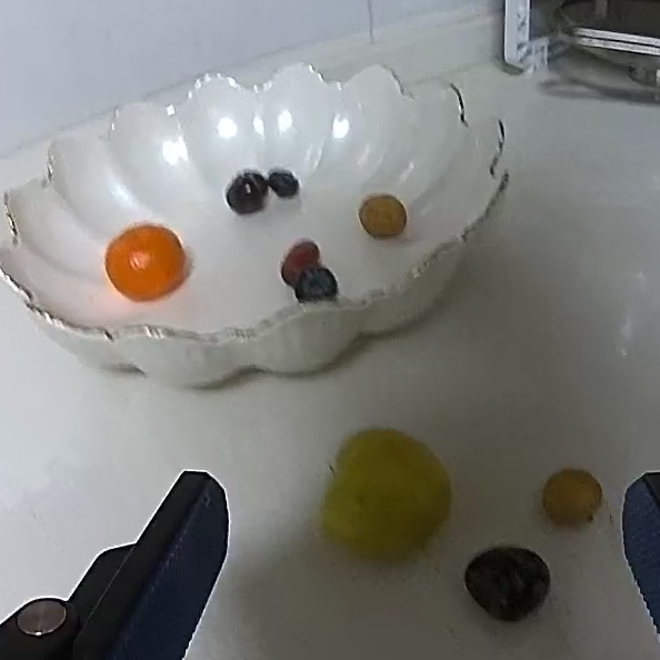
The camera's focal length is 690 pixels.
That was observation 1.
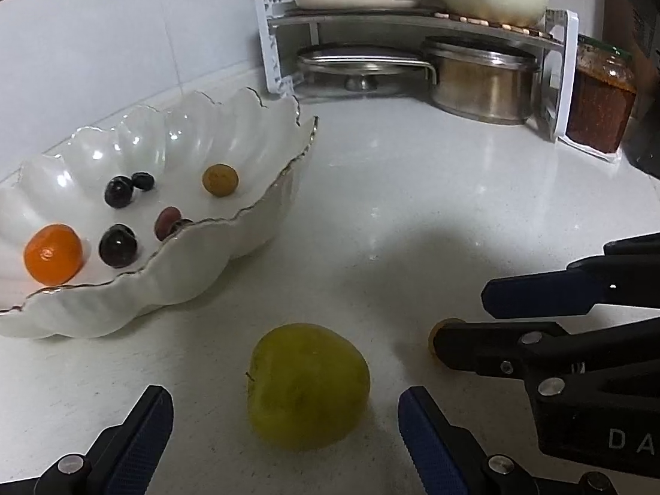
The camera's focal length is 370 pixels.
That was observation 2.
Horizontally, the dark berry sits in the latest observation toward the left.
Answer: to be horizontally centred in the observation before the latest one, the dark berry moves left.
